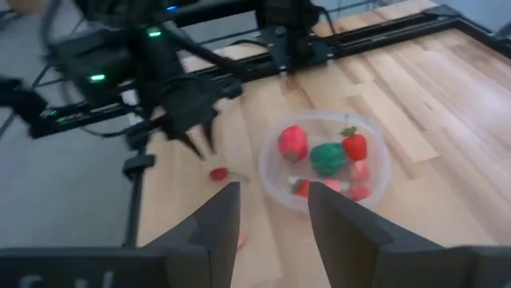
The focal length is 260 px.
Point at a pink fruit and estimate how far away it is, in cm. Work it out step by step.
Pixel: (359, 173)
Edges: (359, 161), (359, 181)
Size in the image = 181 − 161 = 20 px
True size ≈ 2.9 cm
Distance from the camera = focal length × true size / size in the image = 260 × 2.9 / 20 = 37.7 cm
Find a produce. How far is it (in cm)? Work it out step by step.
Pixel: (327, 155)
Edges: (311, 163), (346, 155)
Size in the image = √((346 − 311)² + (163 − 155)²) = 36 px
True size ≈ 5.2 cm
Distance from the camera = focal length × true size / size in the image = 260 × 5.2 / 36 = 37.6 cm
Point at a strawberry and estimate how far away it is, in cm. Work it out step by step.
Pixel: (354, 143)
Edges: (352, 126), (355, 160)
Size in the image = √((355 − 352)² + (160 − 126)²) = 34 px
True size ≈ 5.1 cm
Distance from the camera = focal length × true size / size in the image = 260 × 5.1 / 34 = 39.0 cm
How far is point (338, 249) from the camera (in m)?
0.08
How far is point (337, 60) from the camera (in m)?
0.58
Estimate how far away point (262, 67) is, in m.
0.58
